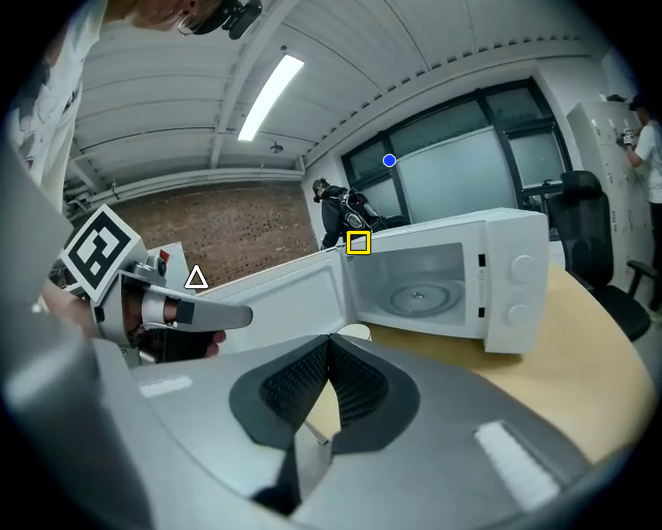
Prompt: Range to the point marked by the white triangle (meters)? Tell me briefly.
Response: The point marked by the white triangle sits about 1.89 metres away.

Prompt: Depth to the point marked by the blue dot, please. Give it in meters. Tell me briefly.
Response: 2.04 metres.

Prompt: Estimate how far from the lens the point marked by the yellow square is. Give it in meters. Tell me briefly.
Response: 0.38 metres.

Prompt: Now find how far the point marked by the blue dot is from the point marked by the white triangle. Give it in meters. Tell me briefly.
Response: Around 3.37 metres.

